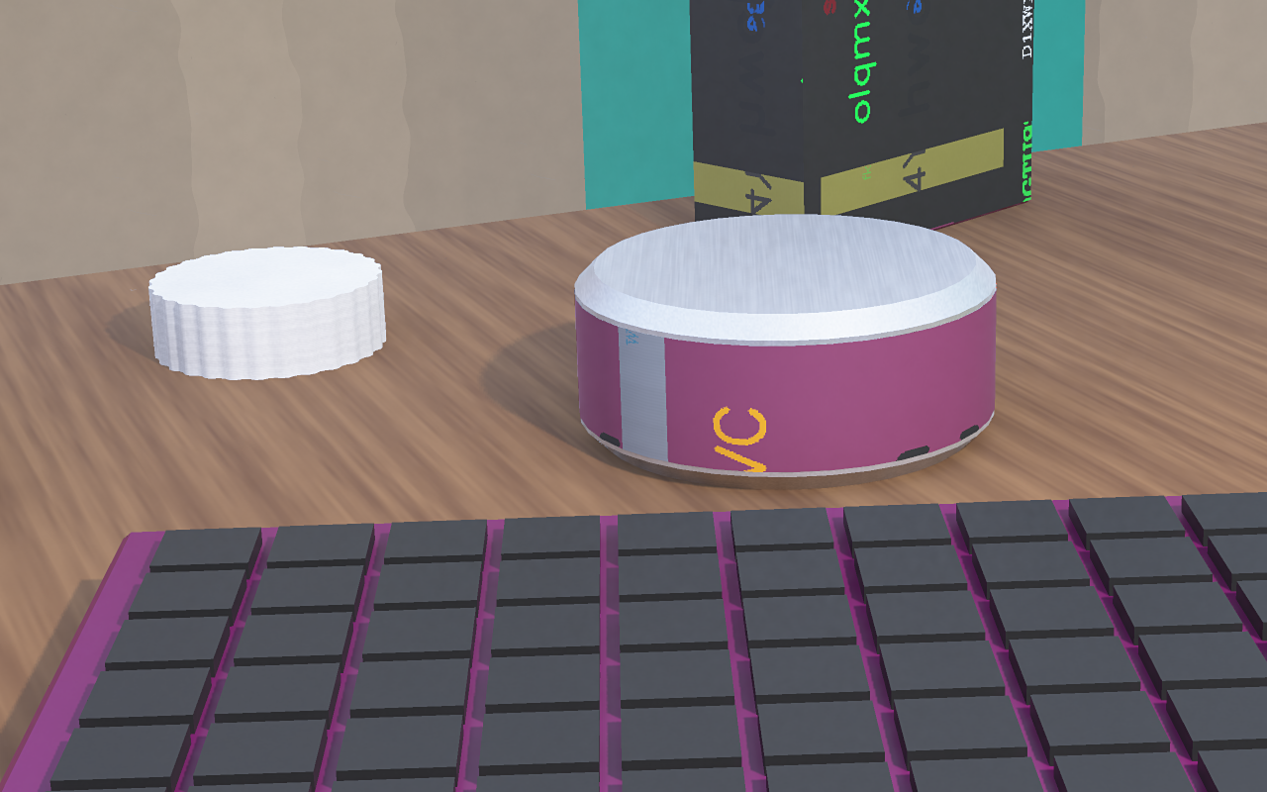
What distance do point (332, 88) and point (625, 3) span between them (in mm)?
1853

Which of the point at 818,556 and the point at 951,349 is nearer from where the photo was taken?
the point at 818,556

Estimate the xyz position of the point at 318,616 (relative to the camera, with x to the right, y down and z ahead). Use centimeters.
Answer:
(-4.8, 3.4, 37.9)

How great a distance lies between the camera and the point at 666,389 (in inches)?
18.57

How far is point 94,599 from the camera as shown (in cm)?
40.0

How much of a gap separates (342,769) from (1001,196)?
0.386 m

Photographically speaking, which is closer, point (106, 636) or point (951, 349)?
point (106, 636)

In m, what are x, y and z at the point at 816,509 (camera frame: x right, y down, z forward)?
(0.031, 0.019, 0.416)

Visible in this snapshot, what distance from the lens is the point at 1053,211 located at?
2.210 ft

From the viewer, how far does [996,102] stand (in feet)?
2.178

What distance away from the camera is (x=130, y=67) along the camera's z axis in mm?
3719

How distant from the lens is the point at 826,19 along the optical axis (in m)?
0.609

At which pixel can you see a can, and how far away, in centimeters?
(786, 349), 46.1 centimeters

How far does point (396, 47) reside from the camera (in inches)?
150.02

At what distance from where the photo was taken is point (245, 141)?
12.452 feet

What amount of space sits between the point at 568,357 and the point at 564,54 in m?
3.363

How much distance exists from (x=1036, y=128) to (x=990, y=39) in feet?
4.154

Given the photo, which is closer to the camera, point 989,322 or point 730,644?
point 730,644
